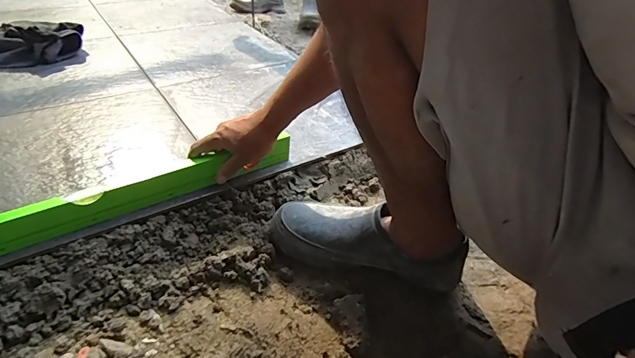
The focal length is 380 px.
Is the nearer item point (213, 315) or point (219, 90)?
point (213, 315)

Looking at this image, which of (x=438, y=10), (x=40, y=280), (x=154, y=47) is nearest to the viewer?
(x=438, y=10)

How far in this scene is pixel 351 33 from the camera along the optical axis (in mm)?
263

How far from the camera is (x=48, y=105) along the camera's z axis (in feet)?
2.411

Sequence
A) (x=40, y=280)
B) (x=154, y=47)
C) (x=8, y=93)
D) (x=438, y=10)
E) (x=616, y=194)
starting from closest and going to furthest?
1. (x=438, y=10)
2. (x=616, y=194)
3. (x=40, y=280)
4. (x=8, y=93)
5. (x=154, y=47)

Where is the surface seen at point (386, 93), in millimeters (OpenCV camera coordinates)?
(50, -62, 277)

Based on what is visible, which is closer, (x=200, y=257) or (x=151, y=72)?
(x=200, y=257)

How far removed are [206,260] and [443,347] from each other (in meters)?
0.318

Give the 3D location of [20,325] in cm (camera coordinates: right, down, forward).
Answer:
(-33.5, 16.5, 41.8)

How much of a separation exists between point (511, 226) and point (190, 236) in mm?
400

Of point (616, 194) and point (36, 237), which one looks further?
point (36, 237)

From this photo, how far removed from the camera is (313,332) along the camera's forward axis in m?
0.467

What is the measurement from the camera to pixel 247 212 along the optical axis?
572 mm

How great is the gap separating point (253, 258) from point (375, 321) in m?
0.176

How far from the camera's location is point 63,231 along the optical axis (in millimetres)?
470

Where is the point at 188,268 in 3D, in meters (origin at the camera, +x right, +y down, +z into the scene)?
(-0.168, 0.116, 0.490)

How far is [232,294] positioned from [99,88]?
0.604m

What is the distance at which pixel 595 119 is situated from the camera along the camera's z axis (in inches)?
10.70

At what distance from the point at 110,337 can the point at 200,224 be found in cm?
17.9

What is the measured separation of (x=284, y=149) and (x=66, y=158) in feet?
1.161

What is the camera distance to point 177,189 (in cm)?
53.4

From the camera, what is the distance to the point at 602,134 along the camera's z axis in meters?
0.278

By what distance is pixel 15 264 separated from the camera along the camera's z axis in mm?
438
